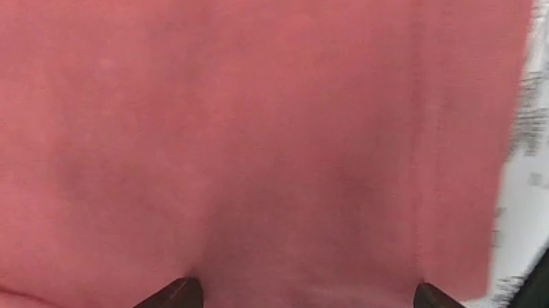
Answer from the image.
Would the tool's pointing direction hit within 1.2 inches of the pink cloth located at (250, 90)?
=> nope
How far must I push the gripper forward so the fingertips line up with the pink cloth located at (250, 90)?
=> 1.8 centimeters
